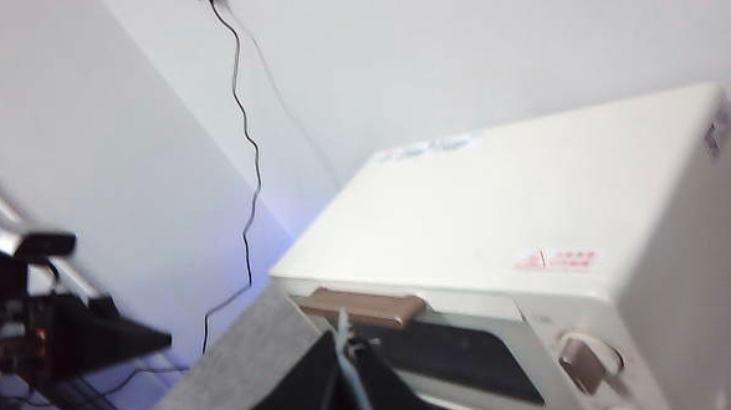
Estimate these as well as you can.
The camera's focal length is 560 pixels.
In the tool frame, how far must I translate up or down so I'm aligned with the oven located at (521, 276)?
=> down: 7.3 centimetres
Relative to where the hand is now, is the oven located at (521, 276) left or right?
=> right
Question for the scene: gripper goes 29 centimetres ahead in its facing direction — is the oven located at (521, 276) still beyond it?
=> no
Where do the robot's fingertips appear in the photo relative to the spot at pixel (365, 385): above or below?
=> above
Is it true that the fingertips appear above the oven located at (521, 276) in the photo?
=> no
